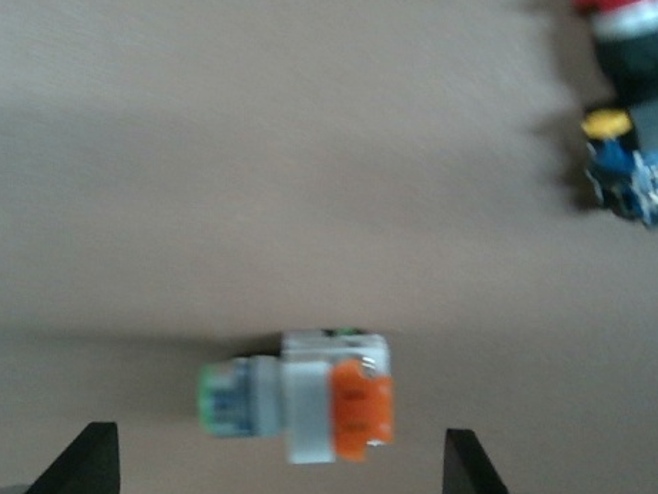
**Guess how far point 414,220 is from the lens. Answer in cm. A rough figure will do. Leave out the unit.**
19

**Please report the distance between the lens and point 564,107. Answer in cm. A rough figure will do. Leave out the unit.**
19

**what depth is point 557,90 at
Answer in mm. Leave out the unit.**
186

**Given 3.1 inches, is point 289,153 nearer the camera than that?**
no

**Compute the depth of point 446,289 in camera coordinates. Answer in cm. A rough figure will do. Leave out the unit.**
20

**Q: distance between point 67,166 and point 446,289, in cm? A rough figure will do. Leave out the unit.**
14

